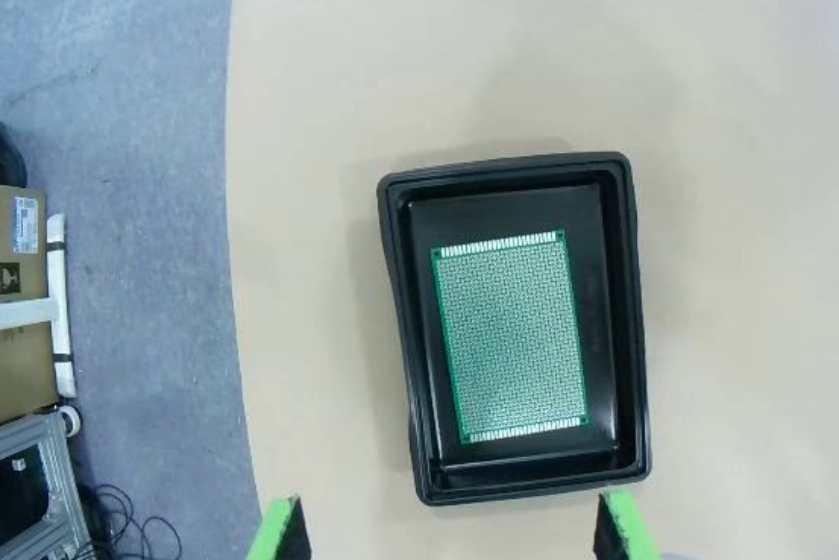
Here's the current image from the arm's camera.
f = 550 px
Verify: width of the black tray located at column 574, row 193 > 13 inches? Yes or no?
no
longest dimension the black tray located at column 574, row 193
Physically, the black tray located at column 574, row 193 is about 7.5 inches in length.
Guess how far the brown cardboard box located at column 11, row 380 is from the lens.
The z-distance from the camera to the brown cardboard box located at column 11, row 380 is 39.8 inches.
